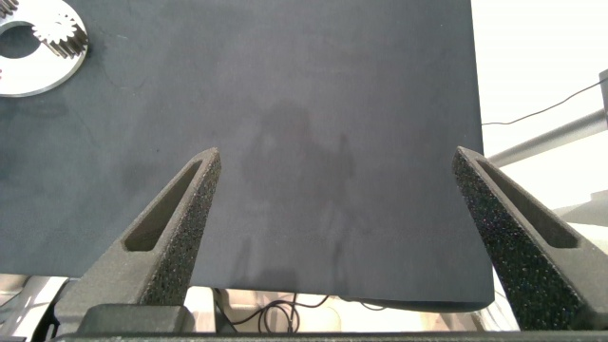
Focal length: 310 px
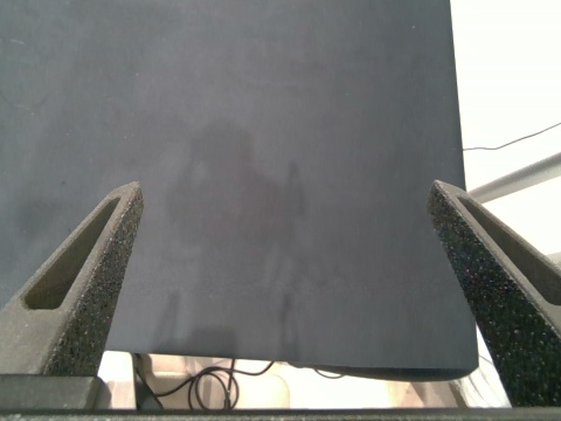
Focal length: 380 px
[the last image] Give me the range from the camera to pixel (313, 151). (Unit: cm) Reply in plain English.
The range from the camera to pixel (313, 151) is 39.2 centimetres.
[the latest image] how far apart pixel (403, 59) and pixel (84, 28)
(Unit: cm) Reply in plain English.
The segment joining pixel (403, 59) and pixel (84, 28) has a length of 34.8 centimetres.
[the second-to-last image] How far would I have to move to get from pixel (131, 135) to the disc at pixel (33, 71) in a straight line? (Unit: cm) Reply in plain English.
The direct distance between pixel (131, 135) and the disc at pixel (33, 71) works out to 13.1 centimetres.
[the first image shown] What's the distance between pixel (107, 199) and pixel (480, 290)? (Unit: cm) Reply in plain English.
The real-world distance between pixel (107, 199) and pixel (480, 290) is approximately 43.1 centimetres.
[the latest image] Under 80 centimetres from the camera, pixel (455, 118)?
yep
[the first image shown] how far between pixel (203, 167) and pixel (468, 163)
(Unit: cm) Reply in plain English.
The distance from pixel (203, 167) to pixel (468, 163) is 9.5 centimetres.
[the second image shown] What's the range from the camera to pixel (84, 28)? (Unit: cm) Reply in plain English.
Pixel (84, 28) appears at a camera distance of 37.3 centimetres.
